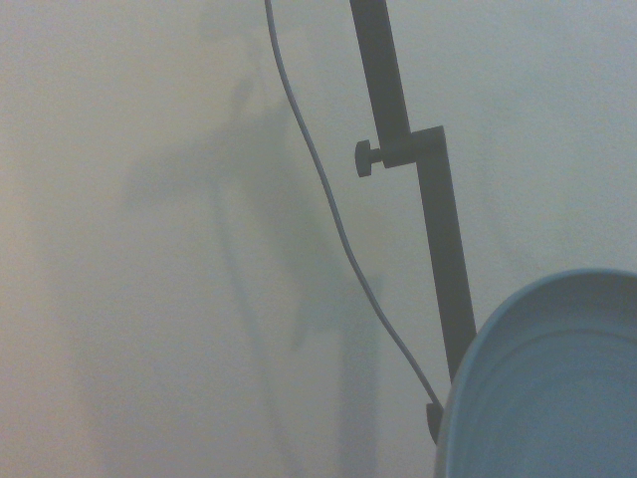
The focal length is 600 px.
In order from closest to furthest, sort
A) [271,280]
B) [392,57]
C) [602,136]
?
[392,57]
[602,136]
[271,280]

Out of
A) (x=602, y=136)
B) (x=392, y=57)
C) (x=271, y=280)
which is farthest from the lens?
(x=271, y=280)

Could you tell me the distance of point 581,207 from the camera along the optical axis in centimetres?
54.4

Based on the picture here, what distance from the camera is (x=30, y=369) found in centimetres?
72.5

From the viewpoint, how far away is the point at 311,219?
2.033ft

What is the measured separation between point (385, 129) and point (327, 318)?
23.3 centimetres

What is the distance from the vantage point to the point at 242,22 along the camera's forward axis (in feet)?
1.972

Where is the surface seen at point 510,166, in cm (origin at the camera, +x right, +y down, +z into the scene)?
(17.4, -6.6, 55.4)

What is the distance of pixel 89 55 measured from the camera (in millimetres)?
641

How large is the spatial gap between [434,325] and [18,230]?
0.477 meters

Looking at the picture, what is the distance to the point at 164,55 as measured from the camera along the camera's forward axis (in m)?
0.623

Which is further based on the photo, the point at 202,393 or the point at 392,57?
the point at 202,393

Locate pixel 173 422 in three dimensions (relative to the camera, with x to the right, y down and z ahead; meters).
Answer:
(-0.165, 0.210, 0.695)

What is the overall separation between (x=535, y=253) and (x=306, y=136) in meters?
0.237

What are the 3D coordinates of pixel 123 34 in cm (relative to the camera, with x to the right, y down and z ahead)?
(-20.1, -21.2, 62.9)

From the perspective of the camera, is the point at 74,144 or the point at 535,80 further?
the point at 74,144

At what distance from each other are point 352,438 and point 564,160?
353mm

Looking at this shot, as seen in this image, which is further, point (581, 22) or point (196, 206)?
point (196, 206)

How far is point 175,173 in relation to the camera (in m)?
0.643

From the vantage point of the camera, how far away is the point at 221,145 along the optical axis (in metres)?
0.627

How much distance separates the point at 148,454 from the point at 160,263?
0.230 metres

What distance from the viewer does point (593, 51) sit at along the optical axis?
1.720 ft

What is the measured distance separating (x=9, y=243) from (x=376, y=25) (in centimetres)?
49.7
